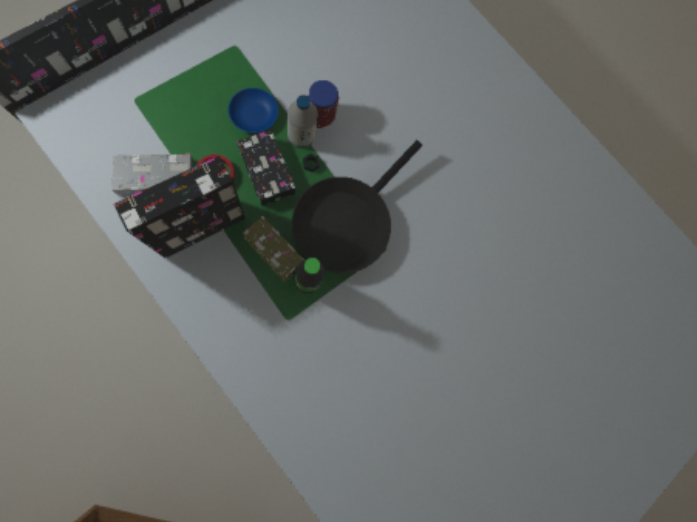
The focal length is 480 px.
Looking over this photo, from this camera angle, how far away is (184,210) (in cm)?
89.5

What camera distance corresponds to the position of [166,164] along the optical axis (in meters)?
1.112

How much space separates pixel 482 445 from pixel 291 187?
2.458 feet

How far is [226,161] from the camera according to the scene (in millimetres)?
1146

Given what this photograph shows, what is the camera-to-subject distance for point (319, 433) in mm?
1094

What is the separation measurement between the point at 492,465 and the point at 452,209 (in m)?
0.614

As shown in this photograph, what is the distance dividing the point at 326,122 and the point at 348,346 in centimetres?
55.7

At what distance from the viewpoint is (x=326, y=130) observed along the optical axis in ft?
4.005

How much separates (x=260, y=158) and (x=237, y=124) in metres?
0.125

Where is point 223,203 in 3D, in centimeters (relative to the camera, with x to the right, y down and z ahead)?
(-25.7, -11.9, 96.6)

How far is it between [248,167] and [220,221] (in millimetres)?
152

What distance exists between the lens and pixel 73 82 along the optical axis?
1.158 m

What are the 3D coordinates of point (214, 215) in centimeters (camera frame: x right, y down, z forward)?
(-28.7, -9.8, 100.7)

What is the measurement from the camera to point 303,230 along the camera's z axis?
1161 mm

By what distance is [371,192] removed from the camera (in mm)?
1165

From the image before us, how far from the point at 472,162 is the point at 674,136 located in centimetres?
168.3

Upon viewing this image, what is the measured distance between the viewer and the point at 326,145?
121.3 cm

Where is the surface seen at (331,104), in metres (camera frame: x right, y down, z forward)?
(-0.042, -0.374, 1.107)
